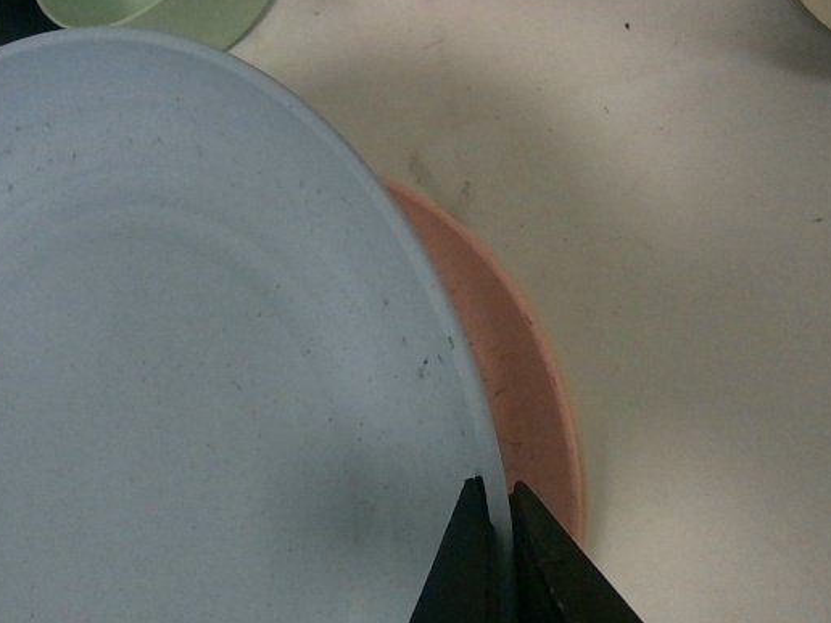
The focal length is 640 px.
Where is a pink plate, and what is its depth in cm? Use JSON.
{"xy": [520, 375], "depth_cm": 19.2}
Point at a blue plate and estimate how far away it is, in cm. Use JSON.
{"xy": [144, 404], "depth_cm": 14.4}
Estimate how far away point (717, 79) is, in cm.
21.0
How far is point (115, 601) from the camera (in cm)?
14.2
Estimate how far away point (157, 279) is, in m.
0.148
